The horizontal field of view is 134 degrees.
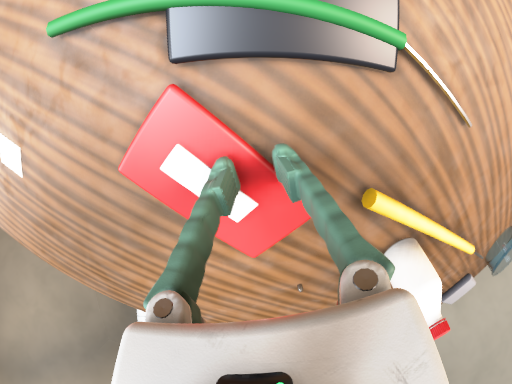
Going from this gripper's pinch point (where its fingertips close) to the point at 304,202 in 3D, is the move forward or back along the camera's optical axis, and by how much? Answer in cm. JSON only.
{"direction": "back", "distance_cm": 4.6}

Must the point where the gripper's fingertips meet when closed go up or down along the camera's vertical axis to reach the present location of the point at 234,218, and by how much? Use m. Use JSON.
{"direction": "down", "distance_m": 0.044}

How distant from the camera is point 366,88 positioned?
0.152 meters

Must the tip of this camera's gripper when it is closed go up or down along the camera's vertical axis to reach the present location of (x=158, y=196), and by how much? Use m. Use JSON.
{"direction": "down", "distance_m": 0.023}

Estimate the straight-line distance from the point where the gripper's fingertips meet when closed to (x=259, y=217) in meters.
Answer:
0.056

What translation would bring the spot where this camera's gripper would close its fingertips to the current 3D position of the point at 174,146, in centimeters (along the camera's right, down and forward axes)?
(-6.6, -1.8, -1.0)

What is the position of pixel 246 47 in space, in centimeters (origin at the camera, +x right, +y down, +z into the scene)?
(-0.6, -9.9, 12.6)

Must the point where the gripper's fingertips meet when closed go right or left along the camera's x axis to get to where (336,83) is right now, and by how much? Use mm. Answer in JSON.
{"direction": "right", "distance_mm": 64}

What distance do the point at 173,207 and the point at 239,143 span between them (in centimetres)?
9.2

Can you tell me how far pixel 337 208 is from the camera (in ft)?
0.333

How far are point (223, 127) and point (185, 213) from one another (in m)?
0.094

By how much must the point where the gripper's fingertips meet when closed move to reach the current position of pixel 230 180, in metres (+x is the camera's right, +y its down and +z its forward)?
(-0.018, 0.010, -0.016)

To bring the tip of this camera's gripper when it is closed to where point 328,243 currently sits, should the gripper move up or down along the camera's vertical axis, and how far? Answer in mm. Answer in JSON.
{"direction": "down", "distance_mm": 44}

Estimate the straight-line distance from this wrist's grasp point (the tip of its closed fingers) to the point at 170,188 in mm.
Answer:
80

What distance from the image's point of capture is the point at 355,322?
0.045 m

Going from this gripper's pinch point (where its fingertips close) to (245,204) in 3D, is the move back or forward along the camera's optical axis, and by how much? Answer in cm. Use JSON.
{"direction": "forward", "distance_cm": 2.3}

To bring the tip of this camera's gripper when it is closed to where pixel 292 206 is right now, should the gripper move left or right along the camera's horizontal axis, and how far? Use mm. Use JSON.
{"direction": "right", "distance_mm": 35}

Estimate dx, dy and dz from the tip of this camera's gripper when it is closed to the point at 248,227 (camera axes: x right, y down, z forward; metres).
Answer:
(-0.007, 0.055, 0.042)

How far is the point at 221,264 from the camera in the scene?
269 mm

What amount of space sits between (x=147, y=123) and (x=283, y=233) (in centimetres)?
16.7
